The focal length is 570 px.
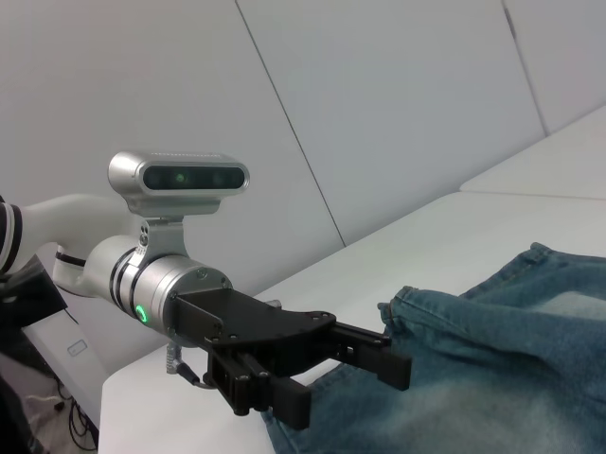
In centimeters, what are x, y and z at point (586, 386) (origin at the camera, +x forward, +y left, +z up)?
(33.2, -15.9, -9.1)

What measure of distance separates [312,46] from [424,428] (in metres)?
0.607

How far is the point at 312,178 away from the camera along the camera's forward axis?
87.7 centimetres

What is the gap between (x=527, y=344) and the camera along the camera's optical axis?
0.369m

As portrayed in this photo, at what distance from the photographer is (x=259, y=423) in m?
0.506

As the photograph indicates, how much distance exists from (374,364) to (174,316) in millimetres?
133

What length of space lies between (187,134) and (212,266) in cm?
19.6

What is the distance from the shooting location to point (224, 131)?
0.825m

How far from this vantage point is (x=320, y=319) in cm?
33.3

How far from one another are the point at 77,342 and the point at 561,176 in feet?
2.400

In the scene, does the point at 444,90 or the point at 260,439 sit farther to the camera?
the point at 444,90

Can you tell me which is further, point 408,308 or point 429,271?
point 429,271

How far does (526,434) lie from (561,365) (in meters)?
0.047

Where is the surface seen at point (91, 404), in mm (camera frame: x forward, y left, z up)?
(852, 320, -260)

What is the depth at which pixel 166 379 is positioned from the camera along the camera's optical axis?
2.263 feet

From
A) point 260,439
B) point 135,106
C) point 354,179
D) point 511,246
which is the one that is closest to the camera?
point 260,439

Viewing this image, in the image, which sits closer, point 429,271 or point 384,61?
point 429,271

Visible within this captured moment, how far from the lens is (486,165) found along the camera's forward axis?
96.3 centimetres

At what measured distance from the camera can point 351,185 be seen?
0.899 m

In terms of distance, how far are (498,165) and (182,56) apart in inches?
20.92

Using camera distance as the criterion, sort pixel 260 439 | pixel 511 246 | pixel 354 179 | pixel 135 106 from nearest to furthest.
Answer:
pixel 260 439
pixel 511 246
pixel 135 106
pixel 354 179

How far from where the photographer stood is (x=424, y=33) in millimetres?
892

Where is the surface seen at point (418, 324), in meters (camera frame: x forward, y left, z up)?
(0.494, -0.095, -0.083)
